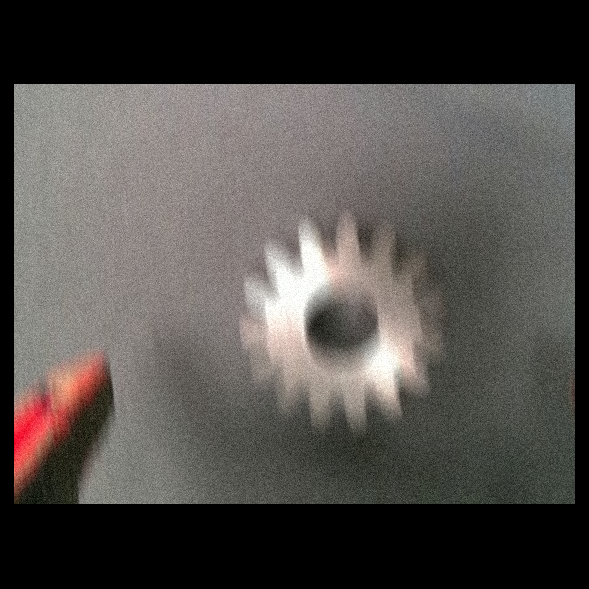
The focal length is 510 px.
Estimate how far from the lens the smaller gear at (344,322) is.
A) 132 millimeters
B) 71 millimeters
A
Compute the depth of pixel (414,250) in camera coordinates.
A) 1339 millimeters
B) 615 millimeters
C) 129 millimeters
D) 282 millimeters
C
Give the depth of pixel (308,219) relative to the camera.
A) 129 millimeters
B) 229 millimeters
A
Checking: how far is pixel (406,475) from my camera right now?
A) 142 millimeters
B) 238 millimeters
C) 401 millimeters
A
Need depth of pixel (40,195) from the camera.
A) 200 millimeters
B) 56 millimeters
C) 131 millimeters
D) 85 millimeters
C
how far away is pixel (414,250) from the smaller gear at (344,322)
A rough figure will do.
26 millimeters
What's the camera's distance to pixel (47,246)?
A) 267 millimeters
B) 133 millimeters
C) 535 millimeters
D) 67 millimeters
B
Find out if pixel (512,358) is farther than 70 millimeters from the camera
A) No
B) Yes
B
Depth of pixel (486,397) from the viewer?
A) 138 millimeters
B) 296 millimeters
A
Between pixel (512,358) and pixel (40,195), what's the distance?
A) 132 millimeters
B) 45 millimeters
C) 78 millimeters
A
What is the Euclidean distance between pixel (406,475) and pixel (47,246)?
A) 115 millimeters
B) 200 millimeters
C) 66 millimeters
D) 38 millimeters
A
